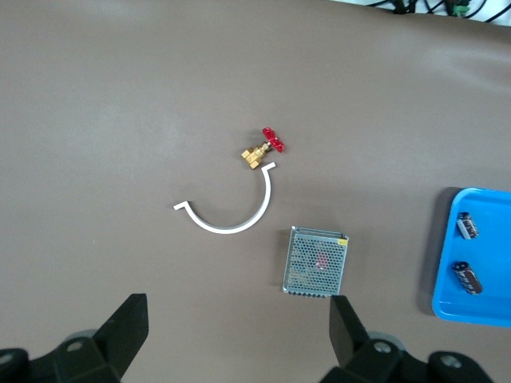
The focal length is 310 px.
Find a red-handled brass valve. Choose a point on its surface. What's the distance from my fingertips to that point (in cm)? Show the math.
Where the fingertips would meet: at (238, 311), depth: about 16.4 cm
Red-handled brass valve: at (254, 155), depth: about 55.2 cm
Forward = object depth - fingertip depth = 55.2 - 16.4 = 38.8 cm
Right of the fingertips: about 0.4 cm
Down from the fingertips: about -13.3 cm
Straight-line distance = sqrt(forward^2 + right^2 + down^2) = sqrt(38.8^2 + 0.4^2 + (-13.3)^2) = 41.0 cm
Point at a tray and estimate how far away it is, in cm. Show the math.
Position in the image: (487, 251)
Edge pixels: (471, 188), (471, 322)
Size in pixels = 322 - 188 = 134 px
Actual size: about 26.7 cm
Distance = focal length * actual size / size in pixels = 310 * 26.7 / 134 = 61.8 cm
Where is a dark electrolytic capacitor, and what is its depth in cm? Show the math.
Position in the image: (464, 271)
Edge pixels: (457, 261), (477, 294)
Size in pixels = sqrt((477 - 457)^2 + (294 - 261)^2) = 39 px
Actual size: about 7.1 cm
Distance = focal length * actual size / size in pixels = 310 * 7.1 / 39 = 56.4 cm
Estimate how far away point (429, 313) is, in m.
0.628
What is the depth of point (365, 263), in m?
0.610
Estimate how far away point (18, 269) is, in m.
0.571
